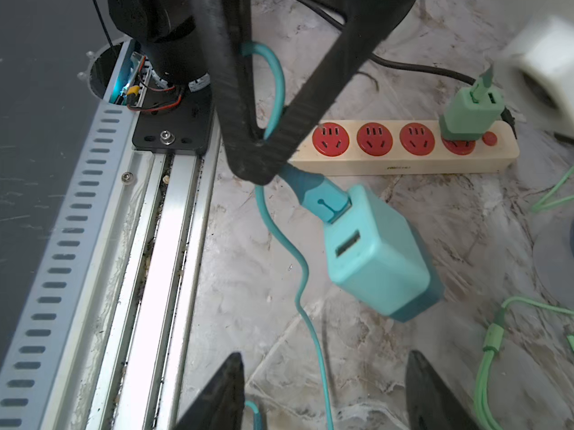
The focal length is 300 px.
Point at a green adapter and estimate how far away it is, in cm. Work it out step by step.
Pixel: (477, 107)
Edge pixels: (457, 93), (490, 126)
Span in pixels = sqrt((490 - 457)**2 + (126 - 93)**2) = 47 px
Physical span ~ 4.6 cm
Distance = focal length * physical span / span in pixels = 300 * 4.6 / 47 = 29.4 cm
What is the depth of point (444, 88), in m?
0.380
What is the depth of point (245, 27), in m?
0.100
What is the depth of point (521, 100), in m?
0.103
